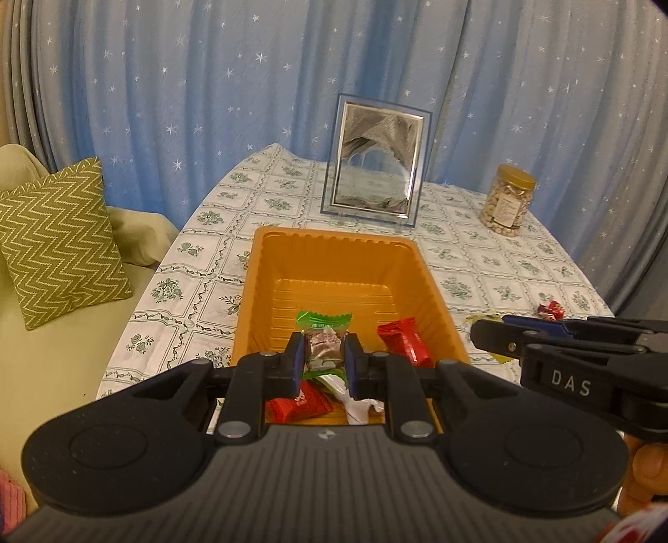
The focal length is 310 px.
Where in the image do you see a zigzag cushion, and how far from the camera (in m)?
<59, 242>, 0.584 m
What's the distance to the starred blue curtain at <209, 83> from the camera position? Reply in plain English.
Looking through the camera, the starred blue curtain at <209, 83> is about 0.694 m away.
